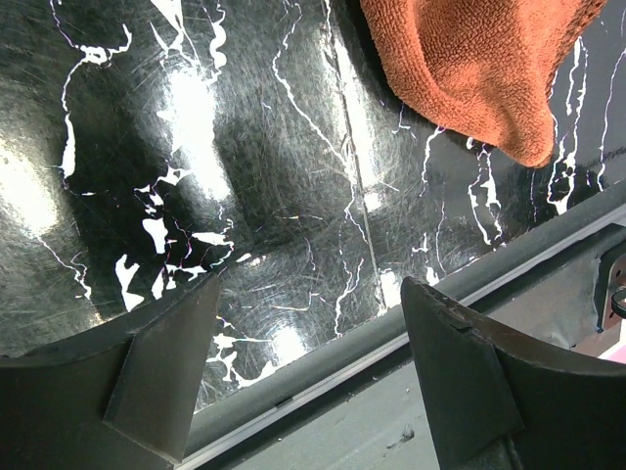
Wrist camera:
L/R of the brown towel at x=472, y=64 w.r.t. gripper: right
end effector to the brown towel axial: 7.0 centimetres
